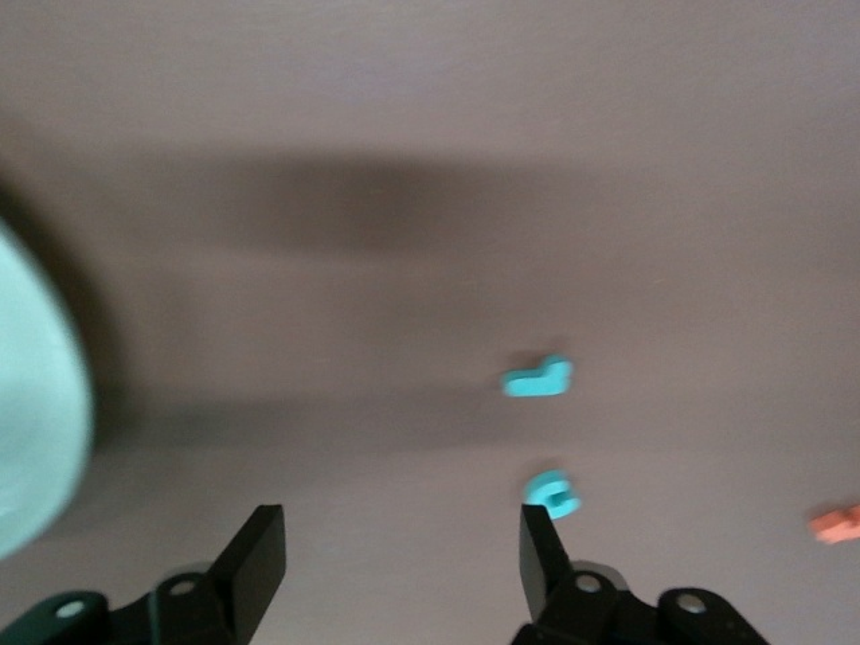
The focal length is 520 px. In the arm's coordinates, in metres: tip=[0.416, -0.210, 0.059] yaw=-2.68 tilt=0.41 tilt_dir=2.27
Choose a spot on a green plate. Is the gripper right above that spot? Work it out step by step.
Green plate: at (46, 390)
Going straight down, the gripper lands at: (393, 400)
Gap right in the image: about -0.128 m
Gap up in the image: about 0.024 m
Image right, in the arm's axes = (cos(yaw), sin(yaw)) = (cos(-2.68), sin(-2.68)) = (-0.895, -0.445)
Image up, in the arm's axes = (-sin(yaw), cos(yaw)) = (0.445, -0.895)
Move = gap right * image right + gap up * image up = -0.128 * (-0.895, -0.445) + 0.024 * (0.445, -0.895) = (0.125, 0.035) m
New position = tip + move = (0.416, -0.210) + (0.125, 0.035) = (0.541, -0.175) m
Distance to move = sqrt(0.125^2 + 0.035^2) = 0.130 m
Lined up (within 0.02 m)? 0.130 >= 0.02, so no
